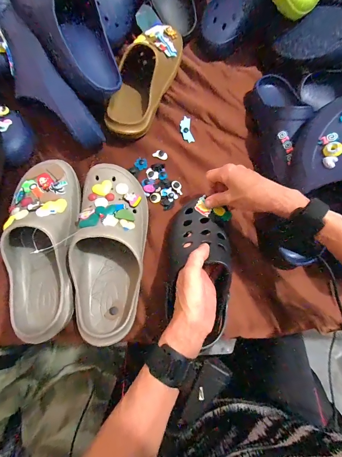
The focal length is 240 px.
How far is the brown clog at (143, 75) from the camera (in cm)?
49.4
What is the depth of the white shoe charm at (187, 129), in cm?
51.3
